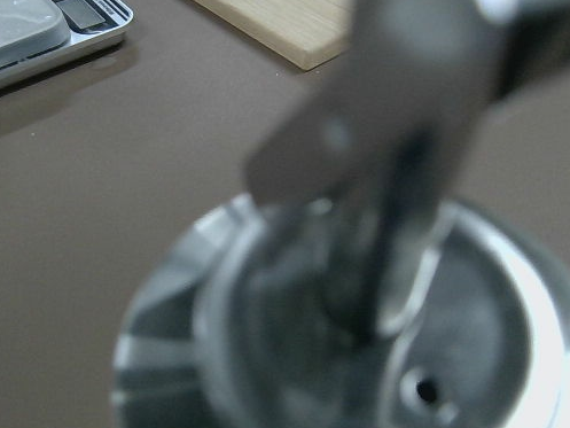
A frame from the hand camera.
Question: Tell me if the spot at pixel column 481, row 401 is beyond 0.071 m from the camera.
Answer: yes

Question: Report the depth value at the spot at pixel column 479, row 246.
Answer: It's 16.5 cm away.

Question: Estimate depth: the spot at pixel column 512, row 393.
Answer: Estimated at 13.7 cm.

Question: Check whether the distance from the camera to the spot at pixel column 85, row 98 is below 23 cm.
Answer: no

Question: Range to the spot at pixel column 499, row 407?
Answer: Somewhere near 13.4 cm.

